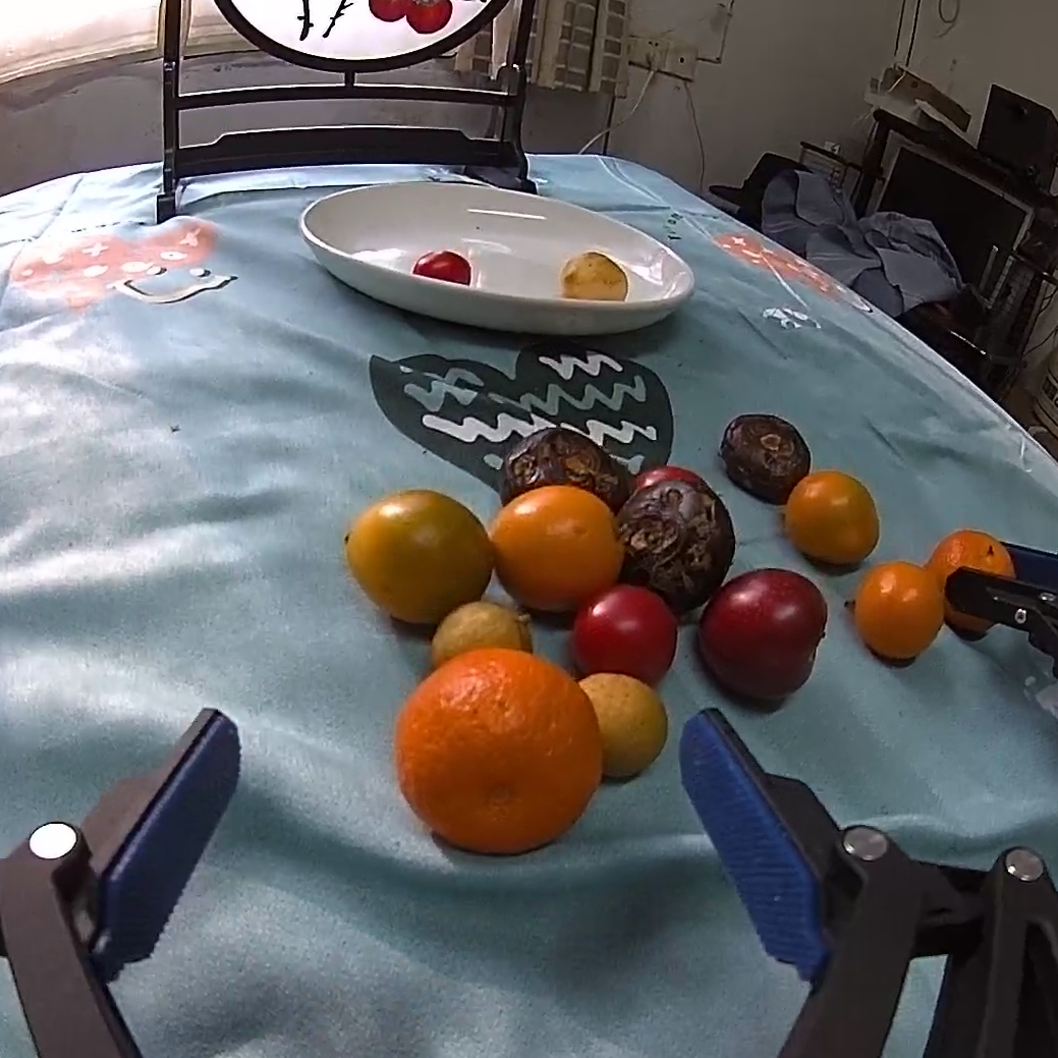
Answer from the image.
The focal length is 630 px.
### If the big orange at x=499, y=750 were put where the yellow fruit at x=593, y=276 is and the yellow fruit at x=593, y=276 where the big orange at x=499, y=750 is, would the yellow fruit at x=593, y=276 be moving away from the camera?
no

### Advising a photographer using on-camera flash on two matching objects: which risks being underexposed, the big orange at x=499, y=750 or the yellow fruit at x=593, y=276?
the yellow fruit

